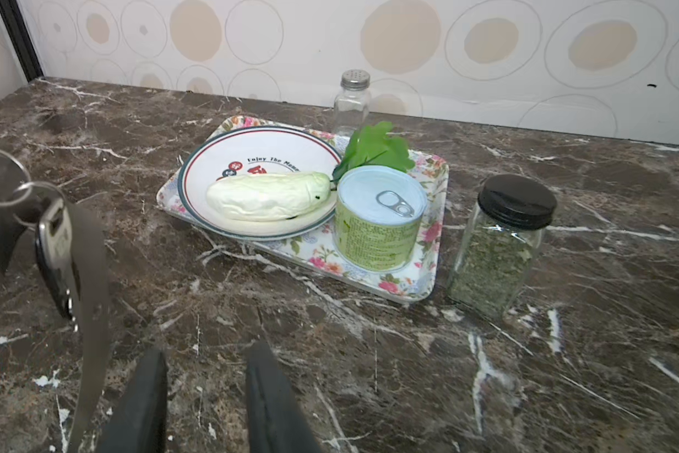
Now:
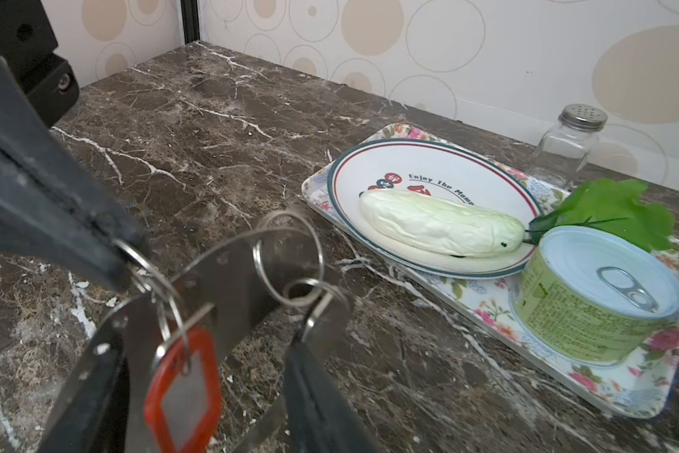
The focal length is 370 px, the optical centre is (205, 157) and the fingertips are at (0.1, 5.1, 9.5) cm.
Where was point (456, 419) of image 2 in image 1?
[307, 357]
